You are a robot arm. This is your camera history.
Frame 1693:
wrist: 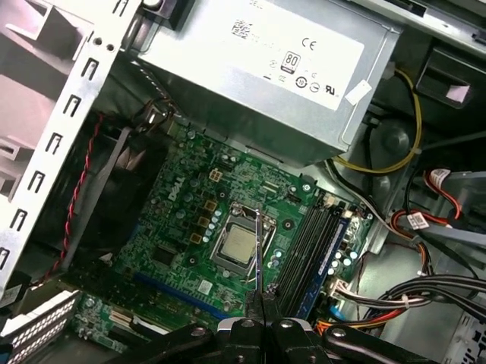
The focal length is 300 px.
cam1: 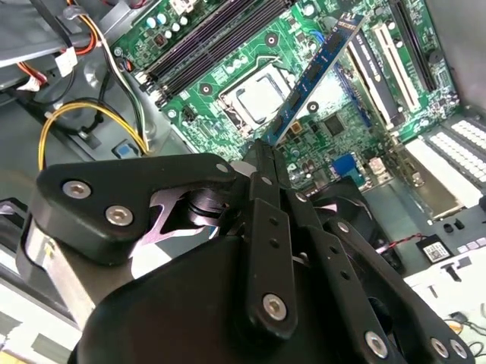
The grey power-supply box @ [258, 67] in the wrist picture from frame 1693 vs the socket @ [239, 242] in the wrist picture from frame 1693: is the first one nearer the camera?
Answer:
Yes.
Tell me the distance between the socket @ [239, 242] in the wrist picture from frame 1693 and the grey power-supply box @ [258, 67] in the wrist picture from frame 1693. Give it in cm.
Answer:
18.4 cm.
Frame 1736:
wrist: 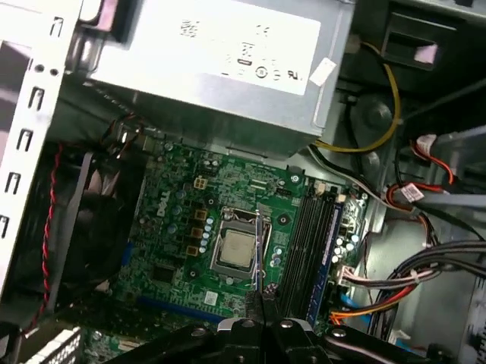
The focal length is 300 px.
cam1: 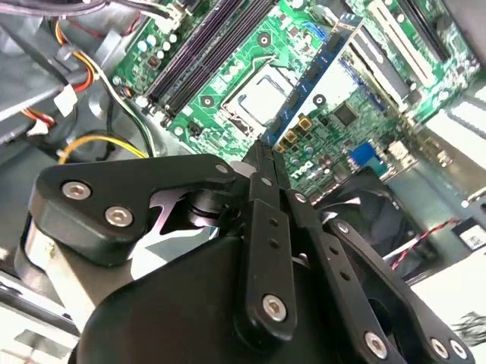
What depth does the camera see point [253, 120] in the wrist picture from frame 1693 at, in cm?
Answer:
19.4 cm.
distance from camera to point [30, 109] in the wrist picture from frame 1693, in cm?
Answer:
32.1 cm.
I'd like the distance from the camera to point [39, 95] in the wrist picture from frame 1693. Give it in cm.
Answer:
32.1 cm.
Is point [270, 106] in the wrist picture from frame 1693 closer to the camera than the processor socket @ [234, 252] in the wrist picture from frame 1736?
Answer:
Yes.
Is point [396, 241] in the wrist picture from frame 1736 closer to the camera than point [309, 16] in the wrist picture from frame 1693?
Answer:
No.
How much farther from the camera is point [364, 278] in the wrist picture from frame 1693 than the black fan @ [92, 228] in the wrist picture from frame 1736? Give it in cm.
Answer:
13.3 cm.
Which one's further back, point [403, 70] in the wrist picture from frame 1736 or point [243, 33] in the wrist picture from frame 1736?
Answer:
Point [403, 70] in the wrist picture from frame 1736.
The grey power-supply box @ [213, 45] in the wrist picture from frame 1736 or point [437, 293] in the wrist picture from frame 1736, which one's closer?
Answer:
The grey power-supply box @ [213, 45] in the wrist picture from frame 1736.
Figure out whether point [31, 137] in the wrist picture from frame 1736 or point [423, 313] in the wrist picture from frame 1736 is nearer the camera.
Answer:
Point [31, 137] in the wrist picture from frame 1736.
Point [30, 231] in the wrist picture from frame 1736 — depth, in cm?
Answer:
15.9 cm.
